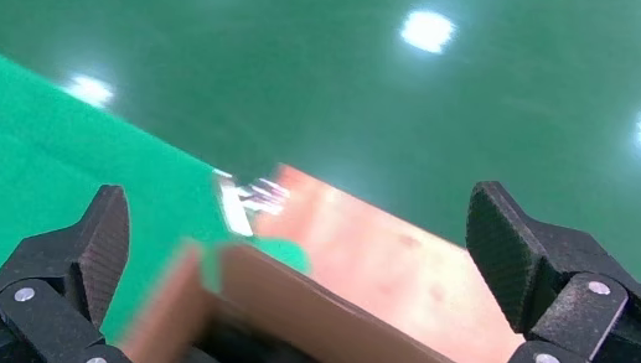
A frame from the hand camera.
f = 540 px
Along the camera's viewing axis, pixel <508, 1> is 70.5 cm out.
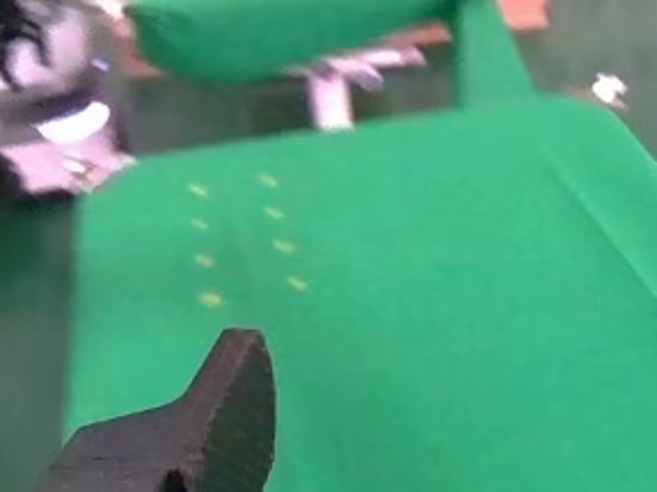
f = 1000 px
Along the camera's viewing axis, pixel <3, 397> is 163.1 cm out.
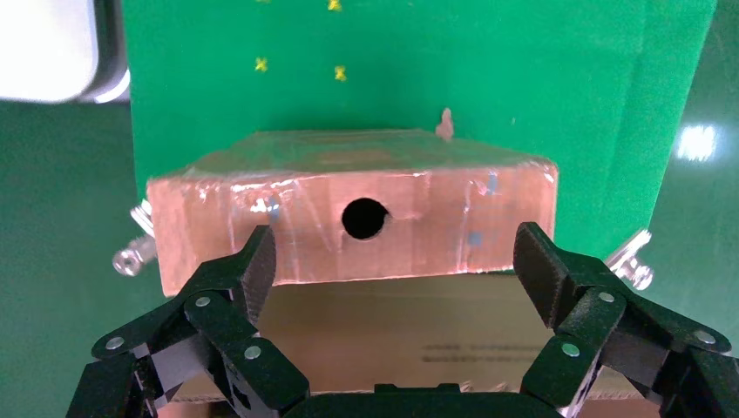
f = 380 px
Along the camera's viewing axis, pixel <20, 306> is 42.7 cm out.
